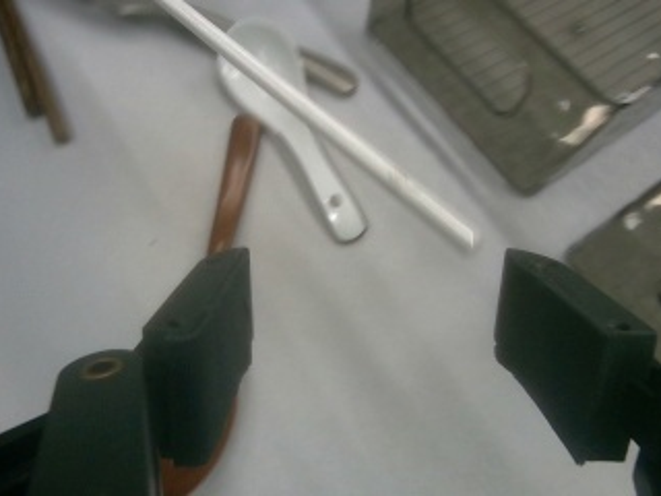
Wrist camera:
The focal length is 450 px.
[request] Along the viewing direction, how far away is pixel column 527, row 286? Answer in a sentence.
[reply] The scene depth at pixel column 527, row 286 is 9.2 cm.
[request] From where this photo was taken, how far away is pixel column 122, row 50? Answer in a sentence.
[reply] Pixel column 122, row 50 lies at roughly 25.9 cm from the camera.
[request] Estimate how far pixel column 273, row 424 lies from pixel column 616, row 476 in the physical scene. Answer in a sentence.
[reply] A straight line from pixel column 616, row 476 to pixel column 273, row 424 would be 15.1 cm long.
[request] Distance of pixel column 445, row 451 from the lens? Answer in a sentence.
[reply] Measured from the camera, pixel column 445, row 451 is 19.1 cm away.
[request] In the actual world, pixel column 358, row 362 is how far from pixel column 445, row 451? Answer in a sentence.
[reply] Between pixel column 358, row 362 and pixel column 445, row 451, the distance is 5.2 cm.
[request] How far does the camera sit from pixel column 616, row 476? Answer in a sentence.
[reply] Seen from the camera, pixel column 616, row 476 lies at a depth of 19.3 cm.
